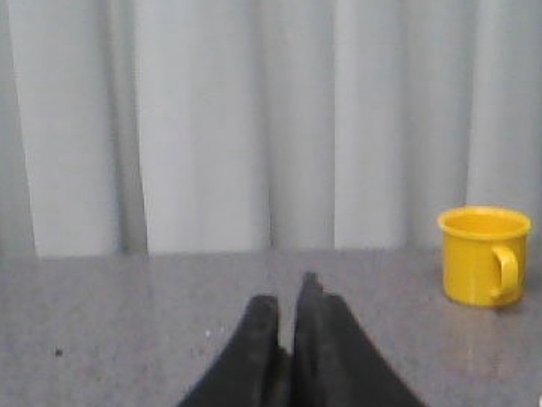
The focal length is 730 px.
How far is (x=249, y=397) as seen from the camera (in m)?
0.09

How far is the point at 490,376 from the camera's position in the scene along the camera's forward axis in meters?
0.52

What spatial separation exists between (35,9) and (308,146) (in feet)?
0.97

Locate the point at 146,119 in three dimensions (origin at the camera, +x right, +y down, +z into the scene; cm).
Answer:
(-12.5, -8.5, 74.5)

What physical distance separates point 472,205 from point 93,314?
387 millimetres

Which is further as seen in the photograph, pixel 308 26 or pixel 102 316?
pixel 308 26

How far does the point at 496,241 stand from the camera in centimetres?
59.7

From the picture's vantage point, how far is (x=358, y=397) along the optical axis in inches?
3.37

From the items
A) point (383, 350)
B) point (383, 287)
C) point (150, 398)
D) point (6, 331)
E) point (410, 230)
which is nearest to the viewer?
point (150, 398)

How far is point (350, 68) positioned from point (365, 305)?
0.23 meters

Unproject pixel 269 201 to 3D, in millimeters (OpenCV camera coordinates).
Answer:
(-2, -2, 779)

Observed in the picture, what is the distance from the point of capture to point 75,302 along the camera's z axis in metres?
0.68

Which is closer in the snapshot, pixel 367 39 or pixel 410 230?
pixel 367 39

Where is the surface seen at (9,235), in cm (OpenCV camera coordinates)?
(-28.0, 3.3, 80.7)

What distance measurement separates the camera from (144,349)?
23.24 inches

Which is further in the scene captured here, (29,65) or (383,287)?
(29,65)

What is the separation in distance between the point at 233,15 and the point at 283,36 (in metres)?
0.06

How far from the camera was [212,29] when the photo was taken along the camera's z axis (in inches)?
28.13

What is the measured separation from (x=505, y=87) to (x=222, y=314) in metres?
0.35

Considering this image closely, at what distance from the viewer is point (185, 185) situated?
0.77 m

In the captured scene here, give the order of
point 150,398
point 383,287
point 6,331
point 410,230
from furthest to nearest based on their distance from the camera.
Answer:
point 410,230 → point 383,287 → point 6,331 → point 150,398

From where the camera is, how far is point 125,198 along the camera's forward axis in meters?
0.80

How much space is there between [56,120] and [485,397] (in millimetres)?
487
